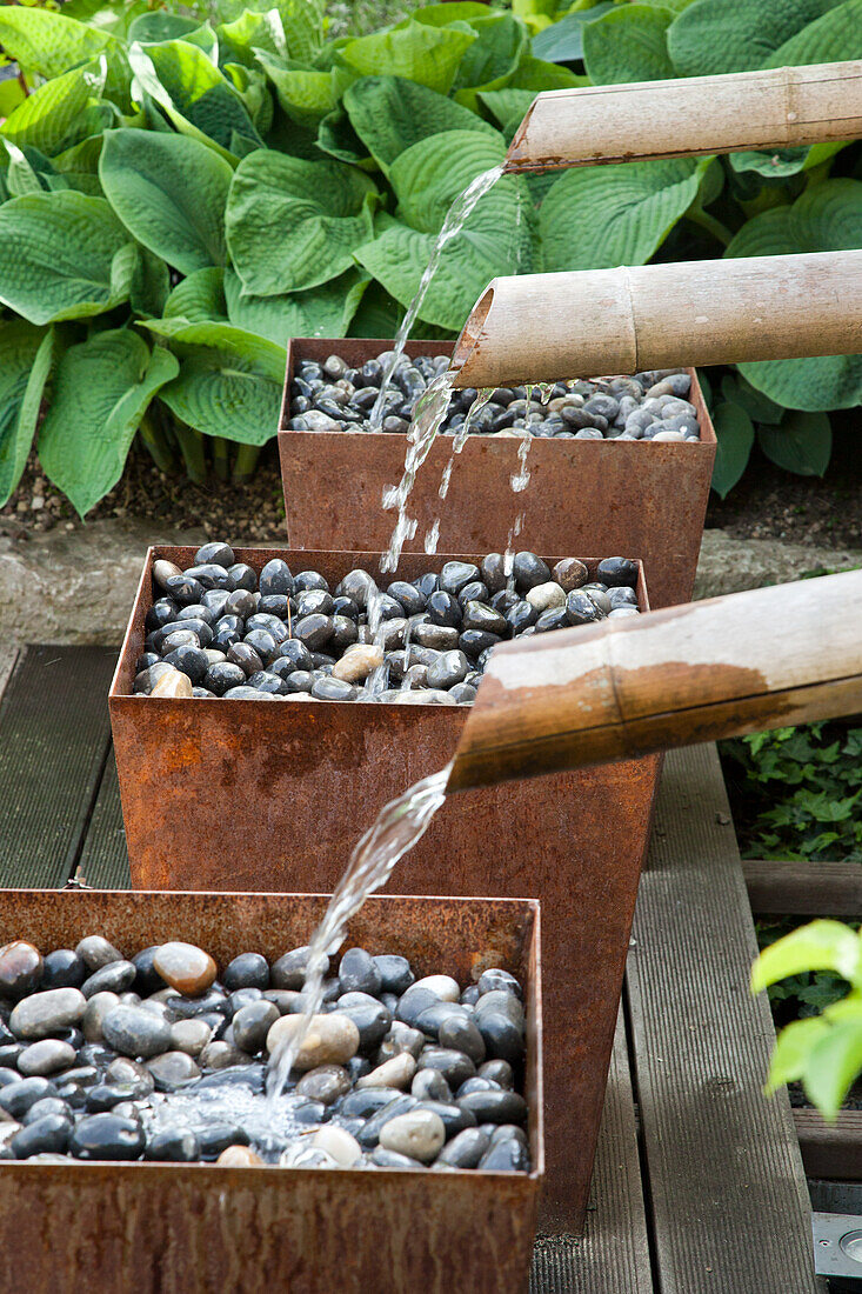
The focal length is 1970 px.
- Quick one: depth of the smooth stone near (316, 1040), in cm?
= 128.1
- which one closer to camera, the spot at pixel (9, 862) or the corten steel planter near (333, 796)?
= corten steel planter near (333, 796)
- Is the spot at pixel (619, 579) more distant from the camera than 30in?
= Yes
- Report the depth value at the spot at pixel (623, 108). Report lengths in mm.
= 1510
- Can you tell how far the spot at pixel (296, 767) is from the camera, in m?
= 1.503
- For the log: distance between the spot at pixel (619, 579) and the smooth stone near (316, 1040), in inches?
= 22.1
